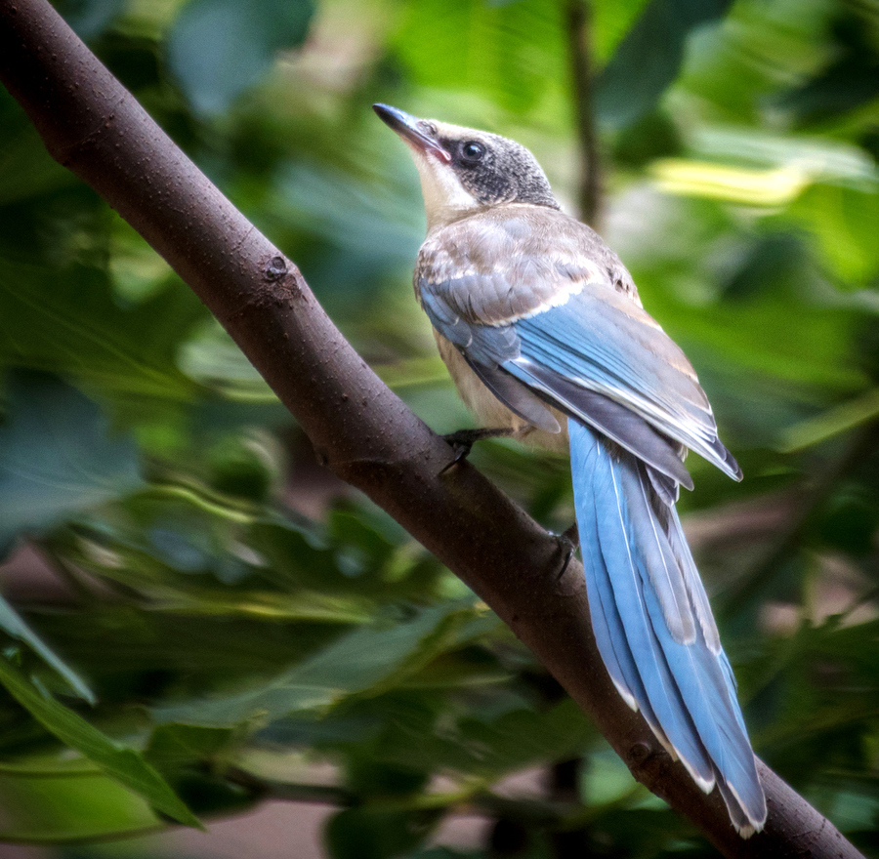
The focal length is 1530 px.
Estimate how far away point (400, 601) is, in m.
0.519
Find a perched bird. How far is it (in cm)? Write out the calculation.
Location: (591, 403)
Opposite edges: (456, 128), (761, 825)
Apparent size = sqrt((761 - 456)**2 + (825 - 128)**2) = 761 px
Physical size ~ 23.5 cm
Distance from the camera = focal length * physical size / apparent size = 1530 * 23.5 / 761 = 47.2 cm
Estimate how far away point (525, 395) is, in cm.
47.0
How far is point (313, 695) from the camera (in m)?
0.428
